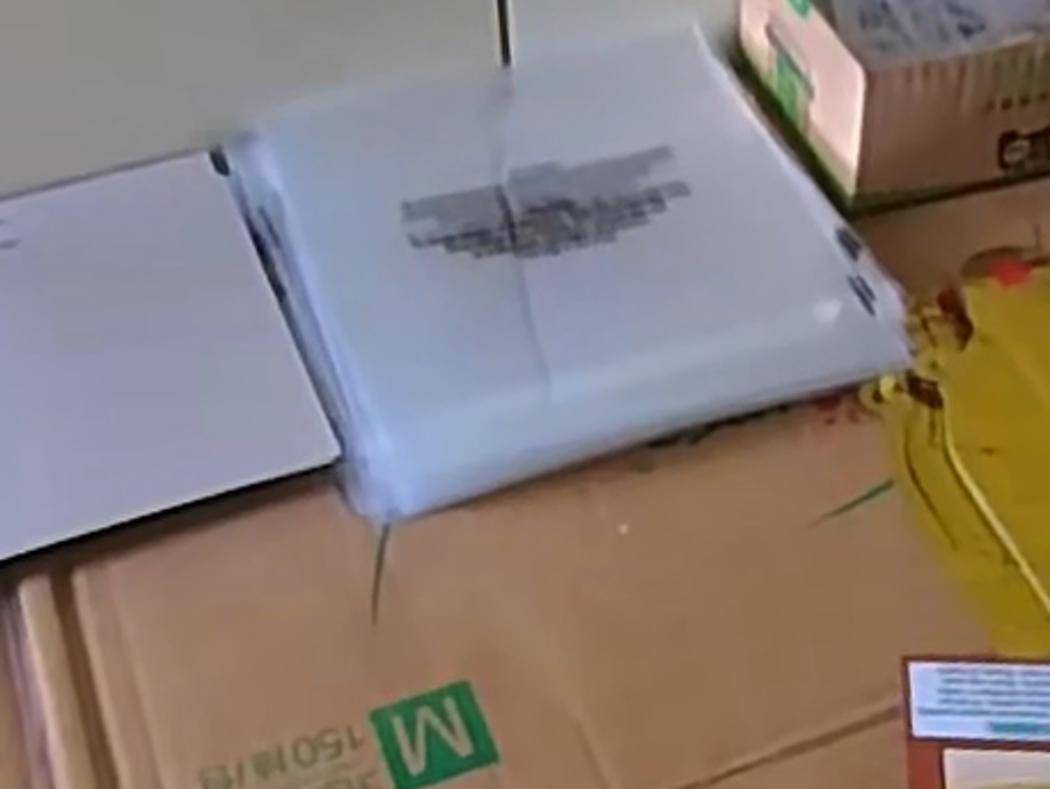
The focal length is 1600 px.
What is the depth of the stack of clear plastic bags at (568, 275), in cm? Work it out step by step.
Endpoints: (299, 350), (824, 193)
Real size ≈ 21.9 cm
Apparent size = √((824 − 299)² + (350 − 193)²) = 548 px
Distance from the camera = focal length × real size ÷ apparent size = 1600 × 21.9 ÷ 548 = 63.9 cm
